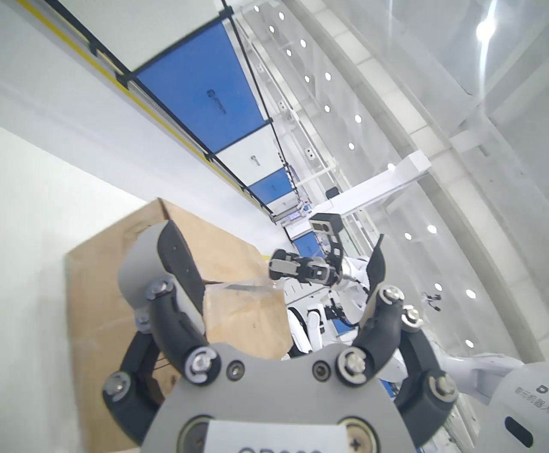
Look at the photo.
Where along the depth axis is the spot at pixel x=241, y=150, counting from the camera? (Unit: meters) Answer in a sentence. It's about 3.08 m away.
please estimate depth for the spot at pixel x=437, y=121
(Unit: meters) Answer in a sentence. It's about 4.58 m away.
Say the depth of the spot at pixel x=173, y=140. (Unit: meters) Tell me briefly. 2.20 m.
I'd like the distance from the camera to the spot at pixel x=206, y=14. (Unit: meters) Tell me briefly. Maybe 1.55 m.
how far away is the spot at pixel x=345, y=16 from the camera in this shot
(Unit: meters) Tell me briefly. Roughly 4.78 m from the viewpoint.
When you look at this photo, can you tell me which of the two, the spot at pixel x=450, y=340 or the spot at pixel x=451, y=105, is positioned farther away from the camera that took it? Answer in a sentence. My answer is the spot at pixel x=450, y=340.
